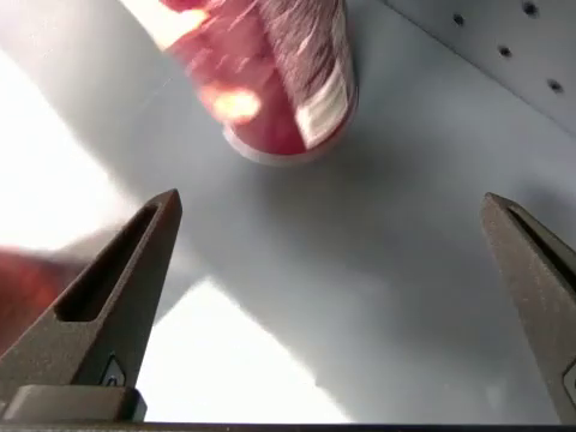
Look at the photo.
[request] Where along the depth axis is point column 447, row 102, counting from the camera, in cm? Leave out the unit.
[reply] 18.9
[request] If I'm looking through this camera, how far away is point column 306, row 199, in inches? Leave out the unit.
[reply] 7.7
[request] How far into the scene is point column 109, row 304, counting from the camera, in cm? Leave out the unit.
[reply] 7.9
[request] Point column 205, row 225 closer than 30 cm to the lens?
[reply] yes
